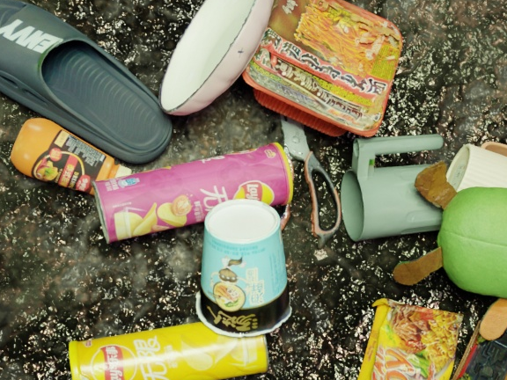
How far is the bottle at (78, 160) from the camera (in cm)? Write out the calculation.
Edge pixels: (25, 121), (130, 174)
Real size parallel to the image plane ≈ 13.3 cm
Apparent size = √((130 − 25)² + (174 − 121)²) = 118 px
Focal length ≈ 810 px
Depth = focal length × real size ÷ apparent size = 810 × 13.3 ÷ 118 = 91.3 cm
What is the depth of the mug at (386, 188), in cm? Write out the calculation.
Edge pixels: (392, 136), (392, 236)
Real size parallel to the image plane ≈ 11.4 cm
Apparent size = 236 − 136 = 100 px
Depth = focal length × real size ÷ apparent size = 810 × 11.4 ÷ 100 = 92.3 cm
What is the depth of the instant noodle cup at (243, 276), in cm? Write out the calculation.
Edge pixels: (243, 199), (243, 336)
Real size parallel to the image plane ≈ 14.8 cm
Apparent size = 336 − 199 = 137 px
Depth = focal length × real size ÷ apparent size = 810 × 14.8 ÷ 137 = 87.5 cm
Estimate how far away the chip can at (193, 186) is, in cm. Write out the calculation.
Edge pixels: (98, 211), (293, 171)
Real size parallel to the image plane ≈ 21.8 cm
Apparent size = √((293 − 98)² + (211 − 171)²) = 199 px
Depth = focal length × real size ÷ apparent size = 810 × 21.8 ÷ 199 = 88.7 cm
